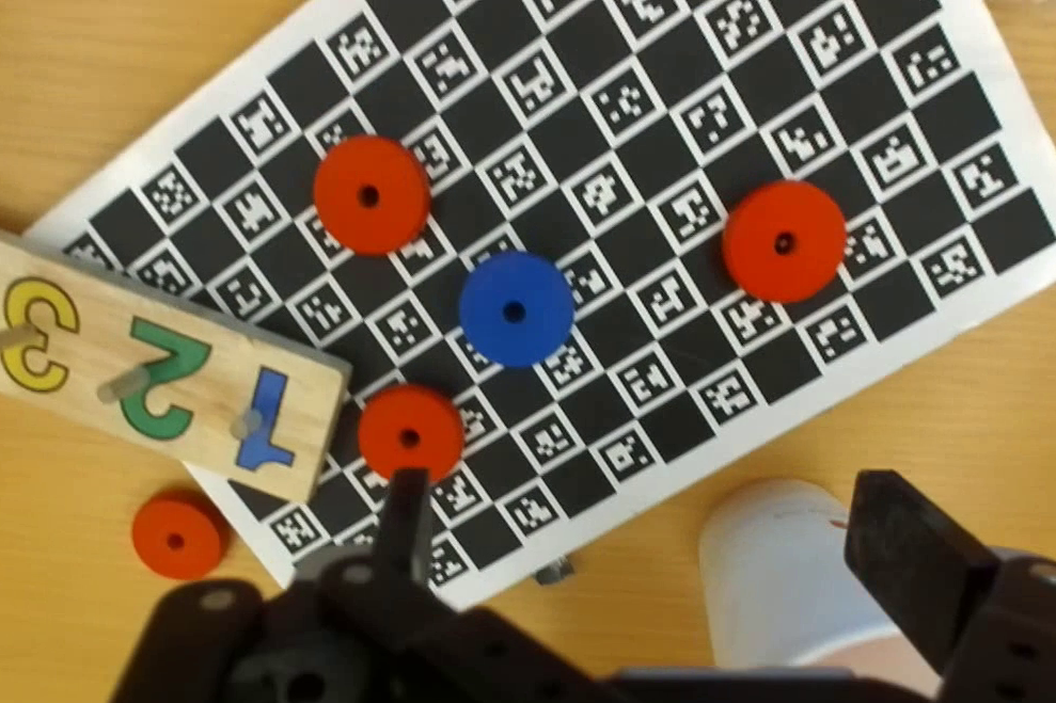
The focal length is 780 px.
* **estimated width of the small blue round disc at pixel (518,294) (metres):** 0.04
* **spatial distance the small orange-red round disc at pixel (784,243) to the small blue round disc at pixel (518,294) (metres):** 0.09
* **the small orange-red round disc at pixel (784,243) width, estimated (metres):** 0.04
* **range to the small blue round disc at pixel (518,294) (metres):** 0.25
